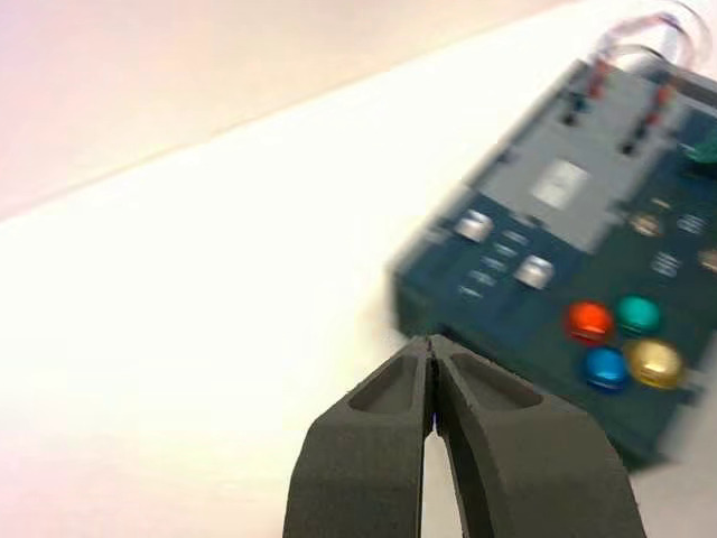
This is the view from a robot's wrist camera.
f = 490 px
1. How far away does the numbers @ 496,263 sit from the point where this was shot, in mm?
353
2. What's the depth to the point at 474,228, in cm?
36.7
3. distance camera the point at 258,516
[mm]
327
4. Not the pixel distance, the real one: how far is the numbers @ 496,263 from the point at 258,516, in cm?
24.0
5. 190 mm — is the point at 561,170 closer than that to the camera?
no
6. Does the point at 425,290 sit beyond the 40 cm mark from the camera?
no
